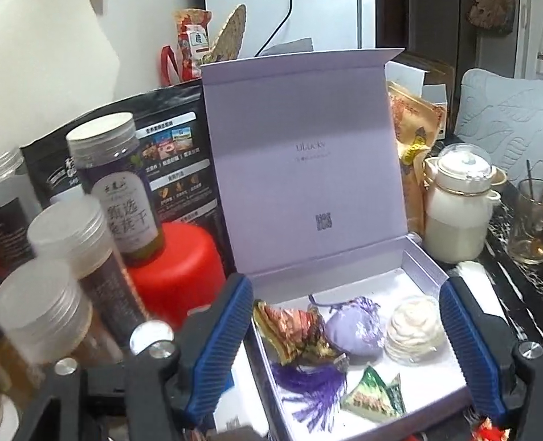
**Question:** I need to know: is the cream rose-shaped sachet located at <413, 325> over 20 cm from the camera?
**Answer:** Yes

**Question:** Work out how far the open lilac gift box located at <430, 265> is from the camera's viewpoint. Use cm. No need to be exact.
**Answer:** Around 39 cm.

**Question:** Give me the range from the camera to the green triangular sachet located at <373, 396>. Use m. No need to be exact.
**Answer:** 0.29 m from the camera.

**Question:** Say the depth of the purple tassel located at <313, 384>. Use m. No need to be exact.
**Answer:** The camera is 0.33 m from the purple tassel located at <313, 384>.

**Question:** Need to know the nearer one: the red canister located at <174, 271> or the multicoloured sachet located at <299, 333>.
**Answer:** Pretty sure it's the red canister.

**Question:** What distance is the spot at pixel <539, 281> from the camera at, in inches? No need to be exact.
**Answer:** Roughly 15 in.

